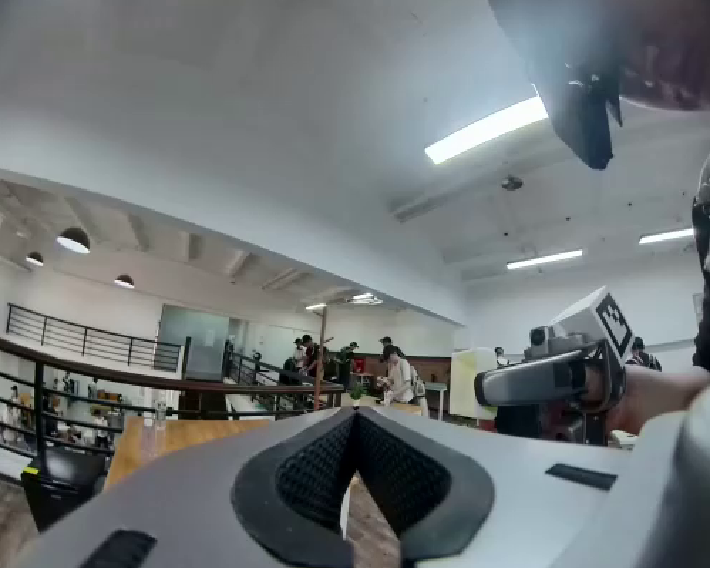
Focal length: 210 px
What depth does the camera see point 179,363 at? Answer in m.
Roughly 4.24m.

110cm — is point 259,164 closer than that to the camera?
No.

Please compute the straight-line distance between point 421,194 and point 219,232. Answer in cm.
Roughly 249cm.

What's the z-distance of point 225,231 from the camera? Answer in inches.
Roughly 61in.

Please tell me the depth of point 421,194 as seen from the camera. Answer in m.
Roughly 2.80m.

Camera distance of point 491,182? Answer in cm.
Roughly 204cm.

